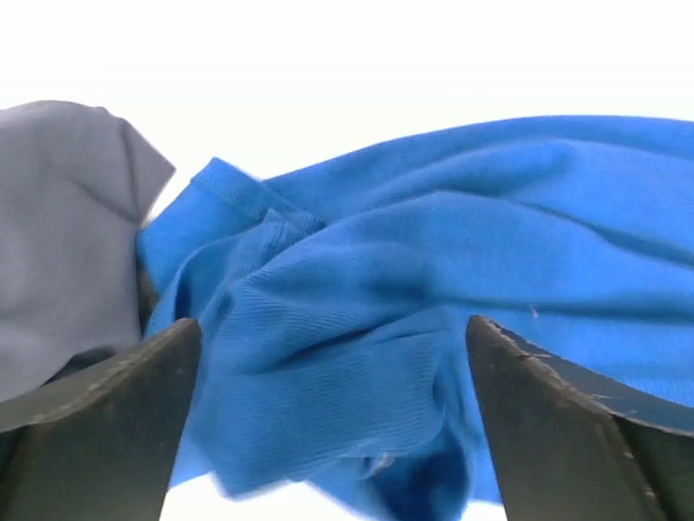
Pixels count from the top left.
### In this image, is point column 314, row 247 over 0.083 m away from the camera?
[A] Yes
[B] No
[A]

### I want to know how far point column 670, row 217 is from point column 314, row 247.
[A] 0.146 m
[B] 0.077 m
[A]

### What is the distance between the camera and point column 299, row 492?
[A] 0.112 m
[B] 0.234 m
[B]

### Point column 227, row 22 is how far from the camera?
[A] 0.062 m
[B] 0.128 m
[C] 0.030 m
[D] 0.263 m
[D]

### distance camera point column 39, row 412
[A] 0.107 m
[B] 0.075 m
[B]

